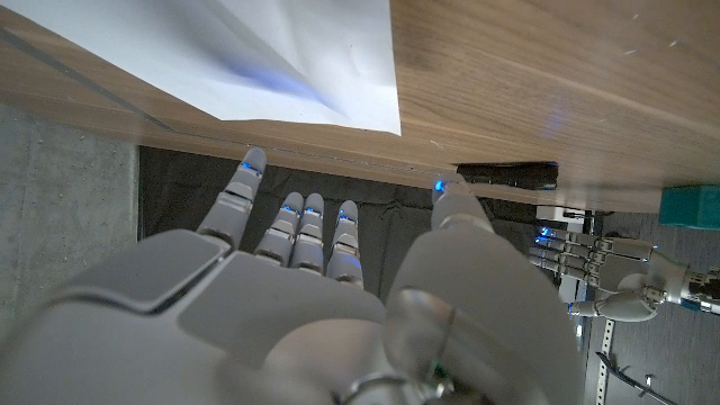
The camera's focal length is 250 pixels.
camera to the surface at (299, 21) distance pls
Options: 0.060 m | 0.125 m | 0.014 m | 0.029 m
0.125 m
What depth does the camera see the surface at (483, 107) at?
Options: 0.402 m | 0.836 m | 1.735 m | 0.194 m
0.194 m
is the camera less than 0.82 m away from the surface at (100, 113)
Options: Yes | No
Yes
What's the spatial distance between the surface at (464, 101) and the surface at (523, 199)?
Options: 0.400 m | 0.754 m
0.754 m
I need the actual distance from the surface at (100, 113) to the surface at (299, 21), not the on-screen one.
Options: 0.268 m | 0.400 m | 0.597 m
0.400 m
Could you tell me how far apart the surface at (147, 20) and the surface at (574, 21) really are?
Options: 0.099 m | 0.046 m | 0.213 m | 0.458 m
0.213 m
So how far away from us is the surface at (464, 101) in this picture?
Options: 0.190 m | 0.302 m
0.190 m
